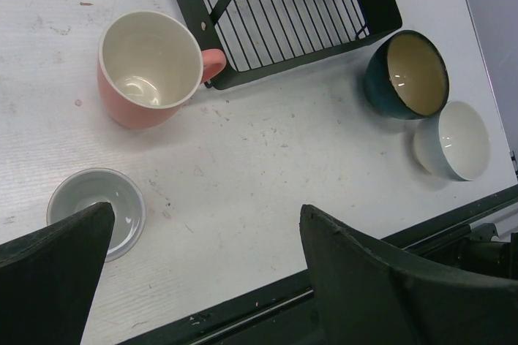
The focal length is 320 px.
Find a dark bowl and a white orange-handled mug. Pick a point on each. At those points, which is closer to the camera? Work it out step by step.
Dark bowl: pixel (406, 76), depth ≈ 47.3 cm
White orange-handled mug: pixel (154, 65), depth ≈ 31.0 cm
Compare the depths: 31.0 < 47.3
Closer: white orange-handled mug
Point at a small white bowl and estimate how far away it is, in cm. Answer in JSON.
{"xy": [451, 138], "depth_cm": 48.8}
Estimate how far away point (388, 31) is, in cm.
41.8
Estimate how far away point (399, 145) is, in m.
0.489
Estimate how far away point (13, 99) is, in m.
0.296
